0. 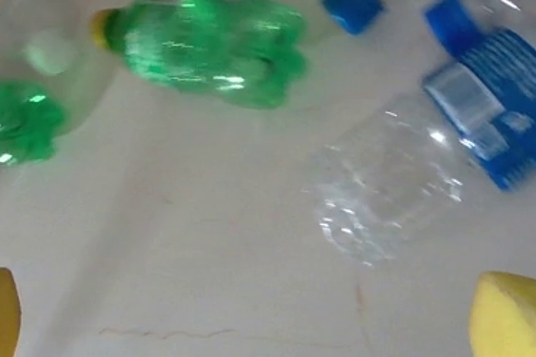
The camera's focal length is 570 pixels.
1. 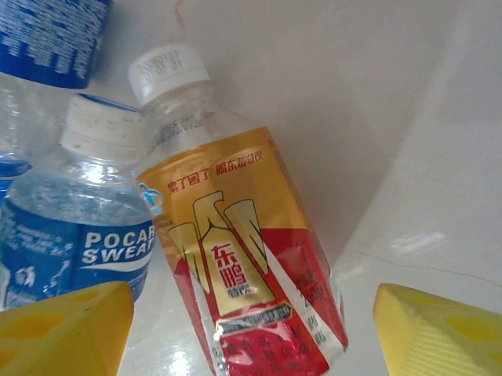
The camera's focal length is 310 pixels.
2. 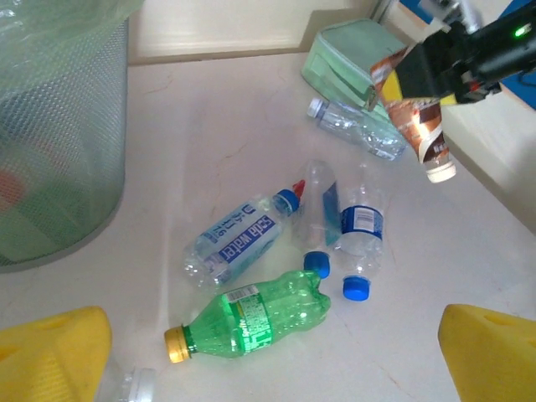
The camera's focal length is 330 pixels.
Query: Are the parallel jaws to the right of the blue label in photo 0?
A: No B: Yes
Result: A
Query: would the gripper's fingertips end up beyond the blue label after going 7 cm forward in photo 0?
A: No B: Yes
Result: A
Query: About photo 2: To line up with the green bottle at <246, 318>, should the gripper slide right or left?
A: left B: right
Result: A
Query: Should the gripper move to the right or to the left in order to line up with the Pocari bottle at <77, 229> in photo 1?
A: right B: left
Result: B
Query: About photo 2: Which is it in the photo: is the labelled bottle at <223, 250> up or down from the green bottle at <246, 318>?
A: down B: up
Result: B
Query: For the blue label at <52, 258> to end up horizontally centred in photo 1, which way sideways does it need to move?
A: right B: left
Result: A
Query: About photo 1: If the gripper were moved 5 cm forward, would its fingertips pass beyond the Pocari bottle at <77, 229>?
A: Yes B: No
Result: A
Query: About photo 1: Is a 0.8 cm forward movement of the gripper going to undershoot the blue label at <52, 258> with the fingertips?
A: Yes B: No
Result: A
